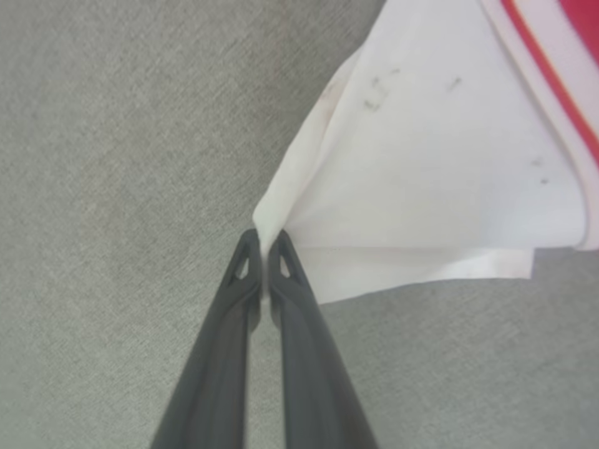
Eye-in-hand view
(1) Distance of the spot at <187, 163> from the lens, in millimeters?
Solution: 137 mm
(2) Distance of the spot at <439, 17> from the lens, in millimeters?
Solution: 110 mm
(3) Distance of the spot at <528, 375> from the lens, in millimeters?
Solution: 135 mm
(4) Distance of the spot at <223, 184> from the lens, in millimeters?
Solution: 136 mm
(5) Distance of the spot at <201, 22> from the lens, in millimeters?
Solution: 124 mm
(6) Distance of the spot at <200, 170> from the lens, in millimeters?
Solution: 136 mm
